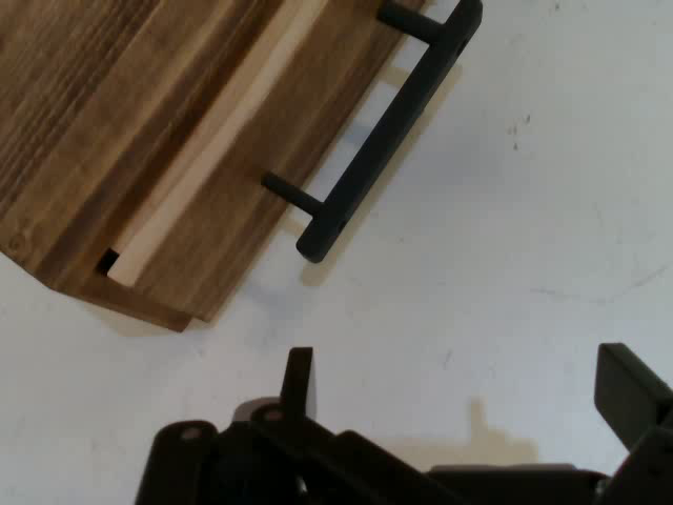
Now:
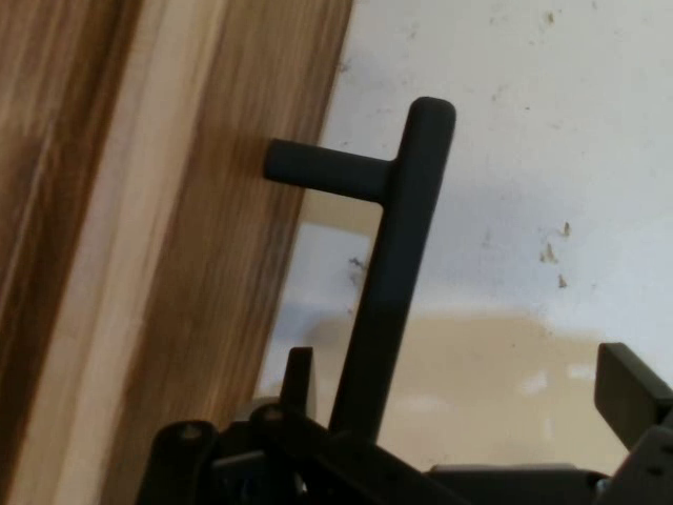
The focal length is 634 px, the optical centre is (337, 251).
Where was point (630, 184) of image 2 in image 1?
[571, 104]
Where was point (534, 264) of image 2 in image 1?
[504, 133]
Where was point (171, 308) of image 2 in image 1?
[320, 36]
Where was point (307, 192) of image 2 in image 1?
[388, 64]
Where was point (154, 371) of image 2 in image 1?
[303, 61]
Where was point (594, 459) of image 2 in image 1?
[500, 241]
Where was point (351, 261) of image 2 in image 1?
hidden
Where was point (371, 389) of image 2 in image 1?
[395, 121]
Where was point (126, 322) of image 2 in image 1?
[304, 25]
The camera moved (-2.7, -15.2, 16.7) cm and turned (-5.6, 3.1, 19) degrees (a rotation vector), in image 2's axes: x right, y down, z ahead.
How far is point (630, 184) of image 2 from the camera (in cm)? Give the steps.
Match in image 1: (571, 104)
Lens distortion: small
Corrected for the turn = (571, 104) rotated by (5.6, -3.1, -19) degrees = (469, -24)
Parallax in y = -24 - 184 = -208 px
Pixels from centre = -24 - 251 = -275 px
Depth = (focal length * move down - pixels from centre * move ahead) / parallax = (634 * (-15.2) - (-275) * 16.7) / (-208) = (-9636.8 - (-4592.5)) / (-208) = -5044.3 / (-208) = 24.3 cm
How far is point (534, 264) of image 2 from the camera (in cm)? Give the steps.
Match in image 1: (504, 133)
Lens distortion: small
Corrected for the turn = (504, 133) rotated by (5.6, -3.1, -19) degrees = (414, 27)
Parallax in y = 27 - 264 = -237 px
Pixels from centre = 27 - 251 = -224 px
Depth = (focal length * move down - pixels from centre * move ahead) / parallax = (634 * (-15.2) - (-224) * 16.7) / (-237) = (-9636.8 - (-3740.8)) / (-237) = -5896 / (-237) = 24.9 cm
